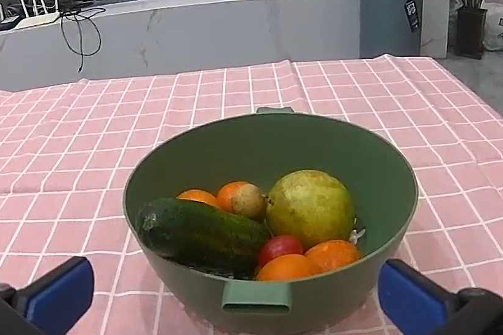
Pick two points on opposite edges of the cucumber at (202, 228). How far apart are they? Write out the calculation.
True span ≈ 3.6 cm
Endpoints: (190, 266), (210, 206)
Span in pixels = √((210 − 190)² + (266 − 206)²) = 63 px
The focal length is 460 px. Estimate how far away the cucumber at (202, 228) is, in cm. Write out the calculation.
Distance = focal length × true span ÷ span in pixels = 460 × 3.6 ÷ 63 = 26.3 cm
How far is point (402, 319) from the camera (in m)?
0.115
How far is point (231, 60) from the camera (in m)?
1.892
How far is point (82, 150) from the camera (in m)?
0.541
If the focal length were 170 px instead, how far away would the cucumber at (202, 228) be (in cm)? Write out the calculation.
Distance = focal length × true span ÷ span in pixels = 170 × 3.6 ÷ 63 = 9.7 cm
